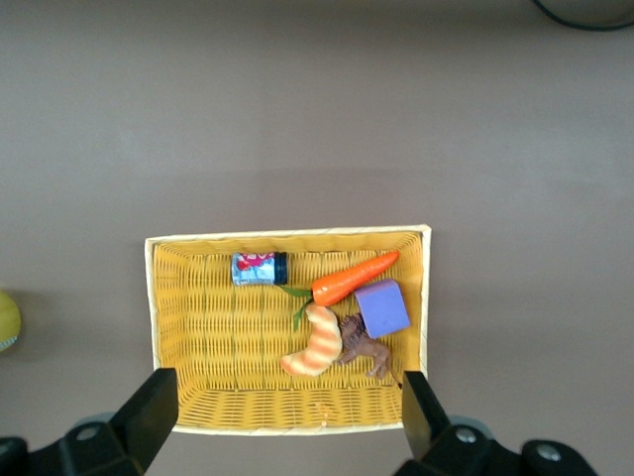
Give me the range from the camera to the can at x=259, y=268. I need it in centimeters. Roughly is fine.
Looking through the camera, the can at x=259, y=268 is about 54 cm away.
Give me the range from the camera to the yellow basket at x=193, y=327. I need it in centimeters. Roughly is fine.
Looking through the camera, the yellow basket at x=193, y=327 is about 59 cm away.
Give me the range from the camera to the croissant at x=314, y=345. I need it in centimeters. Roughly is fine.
Looking through the camera, the croissant at x=314, y=345 is about 57 cm away.
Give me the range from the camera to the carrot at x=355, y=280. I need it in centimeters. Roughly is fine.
Looking through the camera, the carrot at x=355, y=280 is about 56 cm away.
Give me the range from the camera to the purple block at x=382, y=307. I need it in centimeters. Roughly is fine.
Looking through the camera, the purple block at x=382, y=307 is about 54 cm away.
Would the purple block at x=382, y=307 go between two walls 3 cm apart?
no
